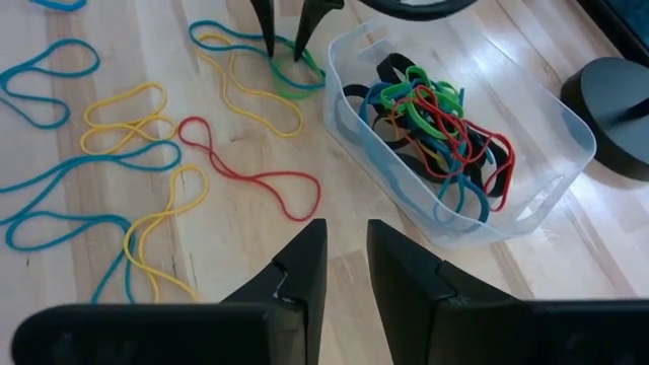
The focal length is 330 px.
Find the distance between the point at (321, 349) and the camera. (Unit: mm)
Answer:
236 millimeters
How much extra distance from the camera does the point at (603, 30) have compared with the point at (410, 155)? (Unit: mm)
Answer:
151 millimeters
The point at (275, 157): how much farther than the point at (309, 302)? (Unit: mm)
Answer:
232 millimeters
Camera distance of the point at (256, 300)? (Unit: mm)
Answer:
58 millimeters
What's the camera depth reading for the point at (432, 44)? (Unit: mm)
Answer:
387 millimeters
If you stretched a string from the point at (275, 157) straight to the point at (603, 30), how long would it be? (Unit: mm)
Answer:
499 millimeters
